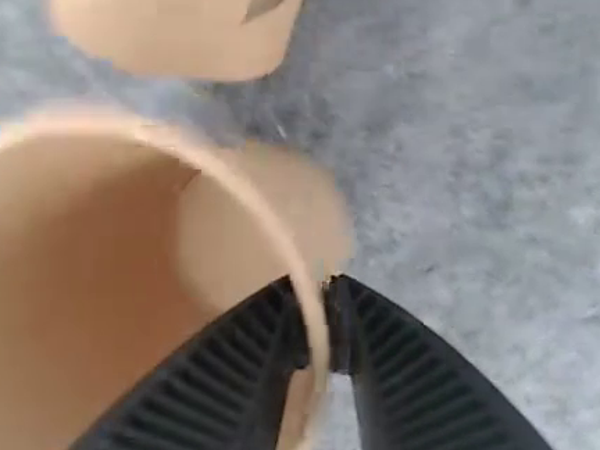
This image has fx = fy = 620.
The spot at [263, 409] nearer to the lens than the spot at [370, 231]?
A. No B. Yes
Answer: B.
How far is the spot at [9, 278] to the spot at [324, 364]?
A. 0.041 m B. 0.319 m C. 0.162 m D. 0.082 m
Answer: D.
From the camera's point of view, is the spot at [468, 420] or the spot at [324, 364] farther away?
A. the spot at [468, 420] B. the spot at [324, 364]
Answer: B.
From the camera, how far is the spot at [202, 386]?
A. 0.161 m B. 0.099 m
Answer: B.
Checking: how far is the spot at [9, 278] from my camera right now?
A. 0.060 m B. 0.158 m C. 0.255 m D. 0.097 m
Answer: B.
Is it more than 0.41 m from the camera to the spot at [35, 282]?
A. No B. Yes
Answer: A.
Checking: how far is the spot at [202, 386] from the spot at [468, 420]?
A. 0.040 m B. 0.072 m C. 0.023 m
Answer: A.
